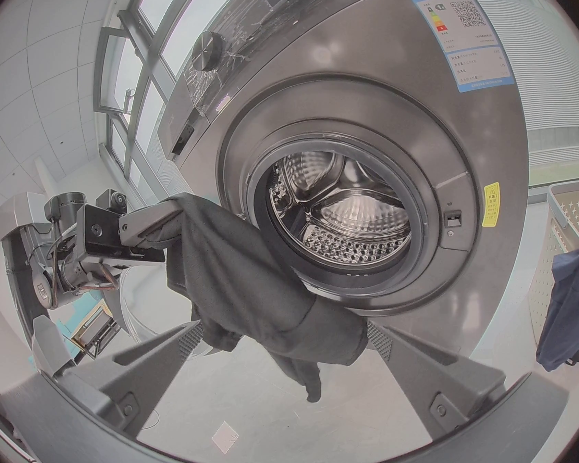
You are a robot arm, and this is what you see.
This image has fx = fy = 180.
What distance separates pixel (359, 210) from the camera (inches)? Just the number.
21.8
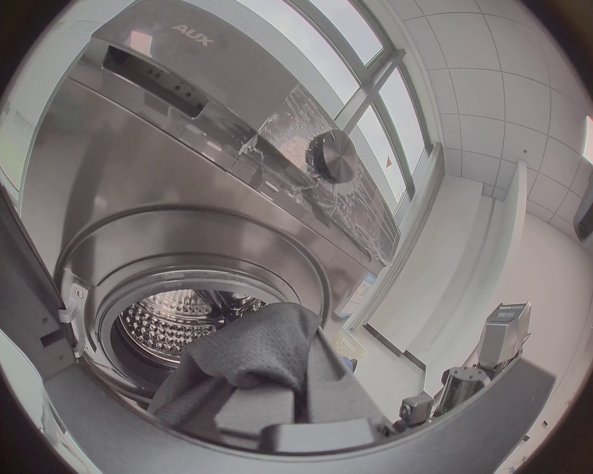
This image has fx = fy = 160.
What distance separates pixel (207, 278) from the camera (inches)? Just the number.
5.9
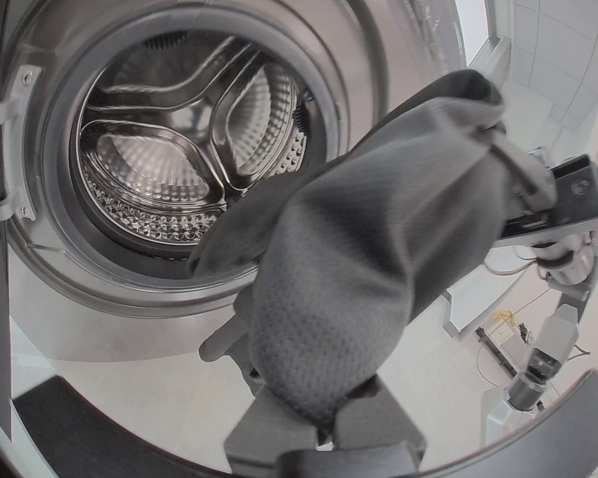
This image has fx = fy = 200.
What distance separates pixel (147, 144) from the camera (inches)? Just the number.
13.1
